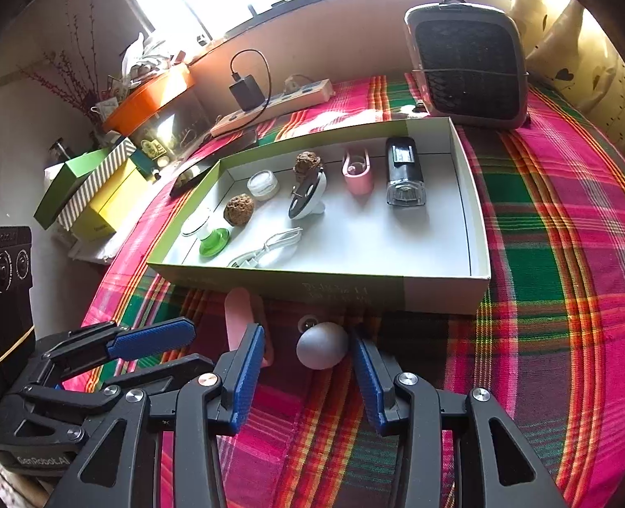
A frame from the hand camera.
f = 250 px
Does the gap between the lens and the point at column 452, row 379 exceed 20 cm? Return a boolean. false
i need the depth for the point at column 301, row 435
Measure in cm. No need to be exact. approx. 10 cm
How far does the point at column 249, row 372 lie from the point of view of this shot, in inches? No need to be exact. approx. 3 in
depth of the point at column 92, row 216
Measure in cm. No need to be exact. approx. 39 cm
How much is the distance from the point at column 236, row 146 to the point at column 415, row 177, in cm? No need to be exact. approx. 29 cm
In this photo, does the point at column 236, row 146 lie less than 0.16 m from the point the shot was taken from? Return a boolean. false
